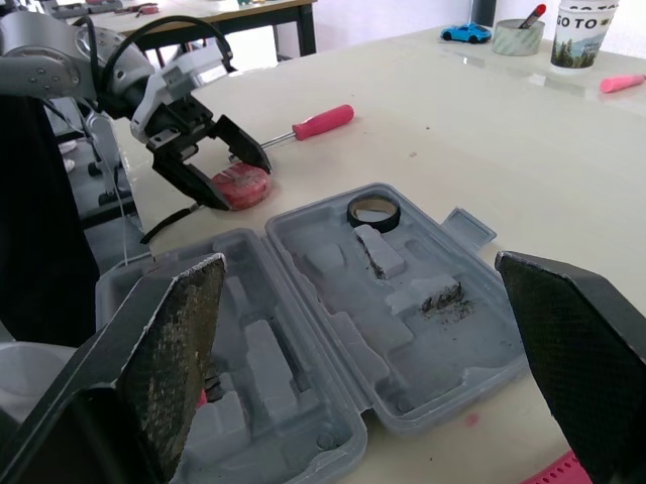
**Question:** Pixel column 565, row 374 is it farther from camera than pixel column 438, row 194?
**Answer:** No.

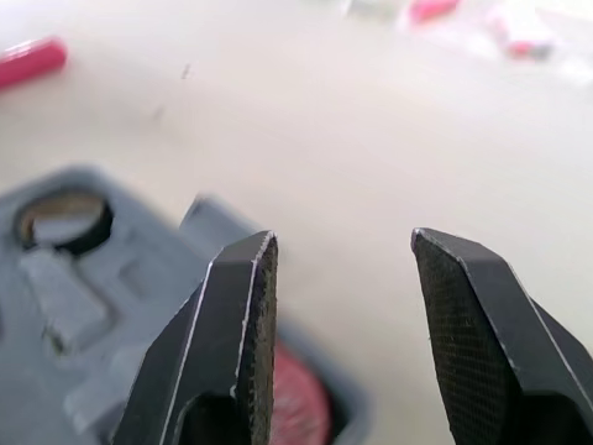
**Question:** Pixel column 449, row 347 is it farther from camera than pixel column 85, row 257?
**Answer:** No.

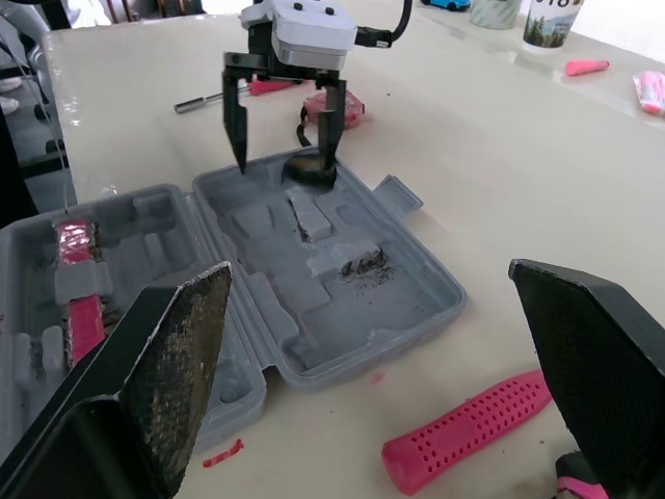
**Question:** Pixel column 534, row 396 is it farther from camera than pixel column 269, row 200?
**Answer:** No.

